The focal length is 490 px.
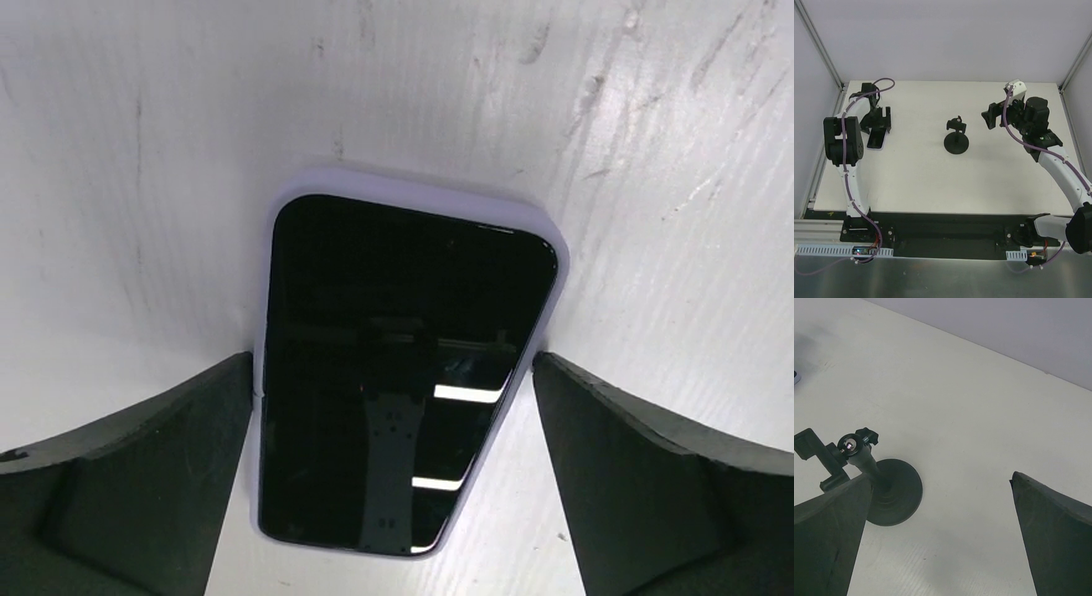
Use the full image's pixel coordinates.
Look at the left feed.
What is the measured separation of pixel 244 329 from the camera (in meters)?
0.144

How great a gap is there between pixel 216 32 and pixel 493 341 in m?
0.098

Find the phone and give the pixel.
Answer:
(397, 373)

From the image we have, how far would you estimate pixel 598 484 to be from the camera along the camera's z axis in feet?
0.335

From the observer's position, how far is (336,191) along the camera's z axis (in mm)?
111

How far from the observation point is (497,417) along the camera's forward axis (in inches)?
5.90

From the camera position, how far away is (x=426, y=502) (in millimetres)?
172

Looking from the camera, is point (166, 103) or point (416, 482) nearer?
point (166, 103)

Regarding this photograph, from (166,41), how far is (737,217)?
0.139m

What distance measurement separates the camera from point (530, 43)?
0.099 m

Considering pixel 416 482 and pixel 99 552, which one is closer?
pixel 99 552

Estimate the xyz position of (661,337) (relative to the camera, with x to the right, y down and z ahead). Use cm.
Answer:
(7.8, 1.0, 14.4)

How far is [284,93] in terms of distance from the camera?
10.6 cm

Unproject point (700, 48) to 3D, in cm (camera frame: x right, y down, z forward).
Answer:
(6.2, -5.3, 9.9)

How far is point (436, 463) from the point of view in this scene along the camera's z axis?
0.527 feet

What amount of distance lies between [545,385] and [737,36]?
9.1 cm

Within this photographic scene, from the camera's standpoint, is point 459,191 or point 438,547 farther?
point 438,547

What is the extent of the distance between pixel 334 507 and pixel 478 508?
60mm
